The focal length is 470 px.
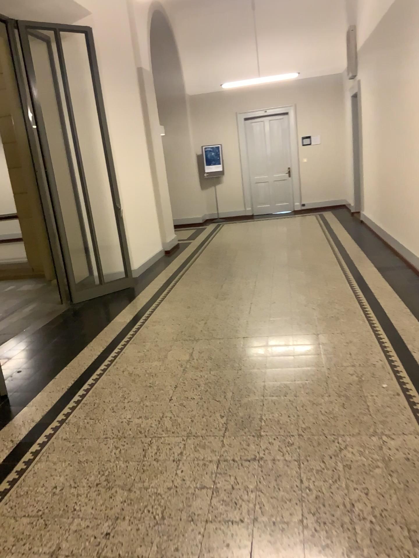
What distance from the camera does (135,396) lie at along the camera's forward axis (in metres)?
3.08

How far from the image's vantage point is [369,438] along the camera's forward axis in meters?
2.37

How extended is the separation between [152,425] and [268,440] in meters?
0.70

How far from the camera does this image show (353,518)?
1876mm

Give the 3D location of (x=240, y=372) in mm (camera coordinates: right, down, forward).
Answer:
(219, 695, 3238)

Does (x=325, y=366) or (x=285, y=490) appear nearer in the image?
(x=285, y=490)

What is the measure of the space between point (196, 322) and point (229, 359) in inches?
35.6

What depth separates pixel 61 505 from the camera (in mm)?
2160

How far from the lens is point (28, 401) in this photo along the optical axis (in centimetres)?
320

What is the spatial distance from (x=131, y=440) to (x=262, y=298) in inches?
97.7

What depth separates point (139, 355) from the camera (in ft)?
12.3

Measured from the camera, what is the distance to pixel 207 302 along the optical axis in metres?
4.81

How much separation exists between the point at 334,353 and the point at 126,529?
196 centimetres

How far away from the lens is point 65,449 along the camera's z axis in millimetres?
2602

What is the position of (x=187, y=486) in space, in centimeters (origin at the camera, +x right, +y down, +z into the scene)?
(-10, 100, 218)

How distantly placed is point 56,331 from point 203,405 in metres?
2.22

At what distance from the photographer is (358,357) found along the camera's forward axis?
10.7ft

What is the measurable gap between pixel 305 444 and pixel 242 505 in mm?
513

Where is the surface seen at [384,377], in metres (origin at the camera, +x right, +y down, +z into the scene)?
(1.11, 0.66, 2.95)
